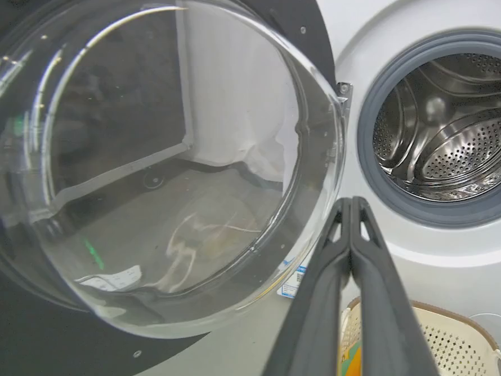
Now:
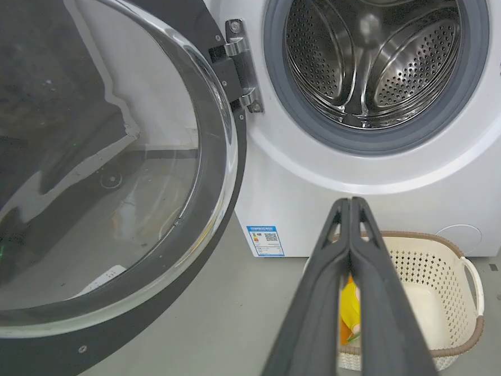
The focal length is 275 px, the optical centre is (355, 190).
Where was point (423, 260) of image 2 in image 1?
[451, 342]
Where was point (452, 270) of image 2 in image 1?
[482, 362]
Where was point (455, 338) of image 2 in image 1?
out of view
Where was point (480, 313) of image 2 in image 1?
out of view
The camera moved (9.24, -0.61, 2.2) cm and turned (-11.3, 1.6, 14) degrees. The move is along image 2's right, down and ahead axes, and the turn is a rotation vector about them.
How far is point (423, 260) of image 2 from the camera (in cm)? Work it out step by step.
In image 1: (451, 342)
Lens distortion: small
Without the rotation = (451, 342) rotated by (11.3, -1.6, -14) degrees = (461, 253)
Parallax in x = 461 - 423 = 38 px
Pixels from centre = 461 - 355 = 106 px
Depth = (focal length * move right - pixels from centre * move ahead) / parallax = (275 * 9.24 - 106 * 2.2) / 38 = (2541 - 233.2) / 38 = 2307.8 / 38 = 60.7 cm
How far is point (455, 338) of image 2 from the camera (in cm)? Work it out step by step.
In image 1: out of view, so can't triangulate
Depth: about 50.1 cm
